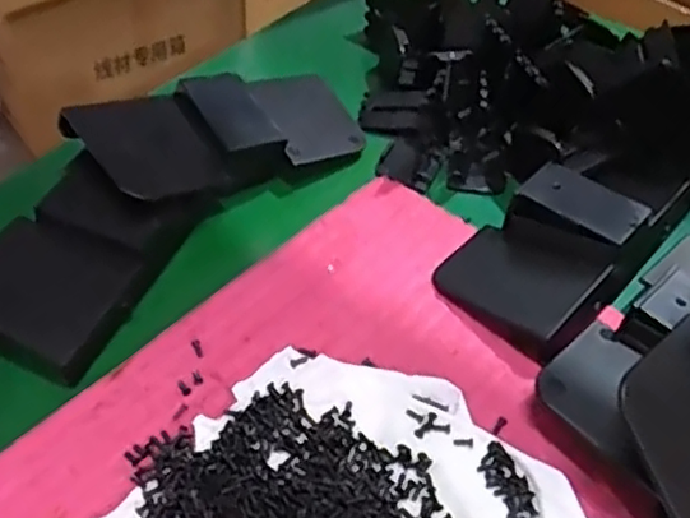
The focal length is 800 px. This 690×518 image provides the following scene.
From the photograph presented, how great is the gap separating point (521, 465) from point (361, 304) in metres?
0.107

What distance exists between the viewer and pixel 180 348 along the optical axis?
1.183 ft

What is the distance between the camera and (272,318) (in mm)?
377

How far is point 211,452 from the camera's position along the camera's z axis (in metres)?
0.319

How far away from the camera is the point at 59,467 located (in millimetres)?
315

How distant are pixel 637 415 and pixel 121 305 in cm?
23.3

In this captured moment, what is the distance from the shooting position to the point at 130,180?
0.395 metres

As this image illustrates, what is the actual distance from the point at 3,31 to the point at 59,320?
1.288 metres

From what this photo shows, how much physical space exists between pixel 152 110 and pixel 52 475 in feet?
0.656

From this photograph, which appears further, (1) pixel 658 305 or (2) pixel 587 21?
(2) pixel 587 21

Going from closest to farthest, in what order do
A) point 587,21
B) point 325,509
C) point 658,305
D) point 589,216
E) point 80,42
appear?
point 325,509
point 658,305
point 589,216
point 587,21
point 80,42

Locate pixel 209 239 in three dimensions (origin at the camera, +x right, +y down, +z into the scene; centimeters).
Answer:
(-7.3, -1.1, 42.9)

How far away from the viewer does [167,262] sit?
0.409 meters

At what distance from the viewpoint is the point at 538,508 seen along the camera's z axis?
31.4cm

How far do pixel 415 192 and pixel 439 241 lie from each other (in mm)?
43

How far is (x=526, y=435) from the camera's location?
340mm

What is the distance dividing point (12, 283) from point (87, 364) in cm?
5.2

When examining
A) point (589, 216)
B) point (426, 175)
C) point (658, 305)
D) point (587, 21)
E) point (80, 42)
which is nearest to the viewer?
point (658, 305)

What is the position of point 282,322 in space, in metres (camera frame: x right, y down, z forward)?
(-0.029, 0.030, 0.374)

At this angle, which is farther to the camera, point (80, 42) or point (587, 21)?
point (80, 42)

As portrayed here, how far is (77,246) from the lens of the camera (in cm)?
37.8

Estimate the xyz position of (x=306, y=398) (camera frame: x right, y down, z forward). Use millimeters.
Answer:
(-17, 60, 343)

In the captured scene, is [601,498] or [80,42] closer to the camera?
[601,498]
